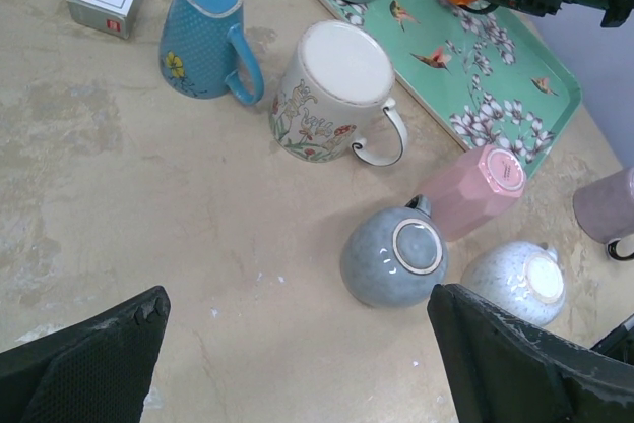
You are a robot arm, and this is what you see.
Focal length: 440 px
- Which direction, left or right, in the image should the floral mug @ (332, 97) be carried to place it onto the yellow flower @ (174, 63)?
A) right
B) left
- B
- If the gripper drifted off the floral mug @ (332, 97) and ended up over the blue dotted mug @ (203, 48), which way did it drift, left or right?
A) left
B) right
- A
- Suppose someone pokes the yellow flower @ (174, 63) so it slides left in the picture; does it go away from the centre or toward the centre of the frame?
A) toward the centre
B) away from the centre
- B
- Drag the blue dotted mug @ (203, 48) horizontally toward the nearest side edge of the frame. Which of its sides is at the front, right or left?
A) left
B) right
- A
